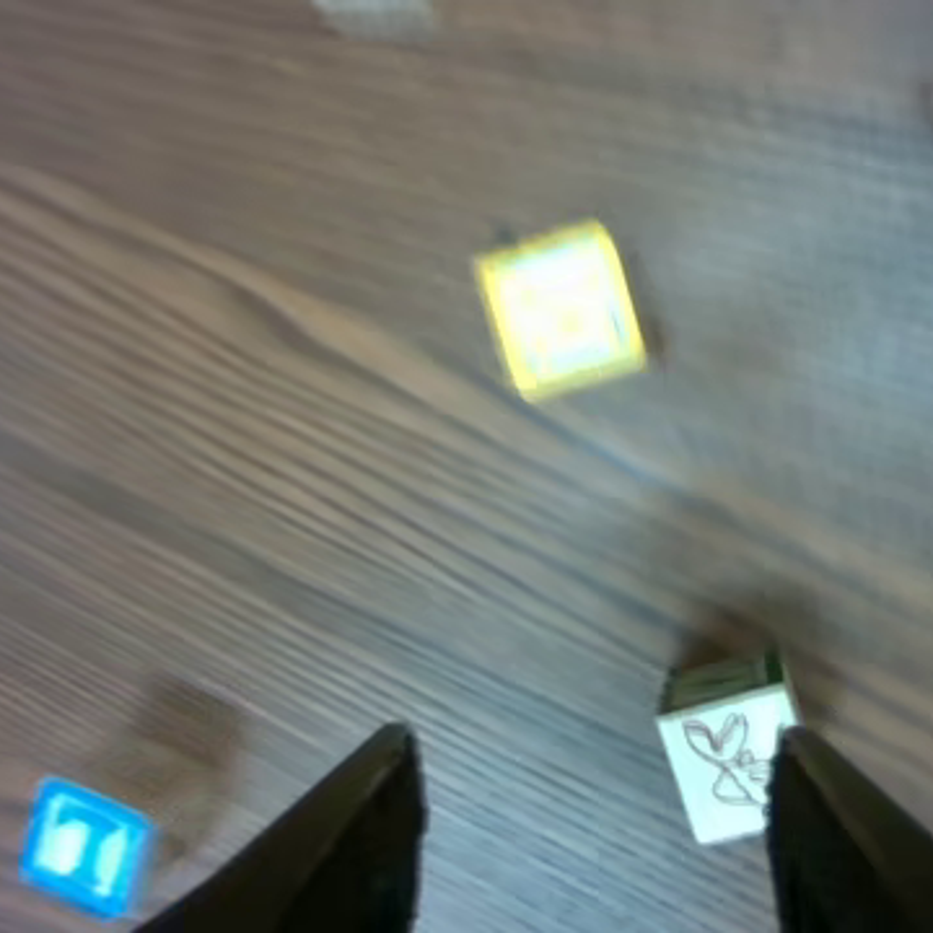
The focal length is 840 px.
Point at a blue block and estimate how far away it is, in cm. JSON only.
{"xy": [89, 830], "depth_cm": 21.5}
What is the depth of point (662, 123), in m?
0.207
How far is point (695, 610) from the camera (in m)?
0.214
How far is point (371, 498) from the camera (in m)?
0.227
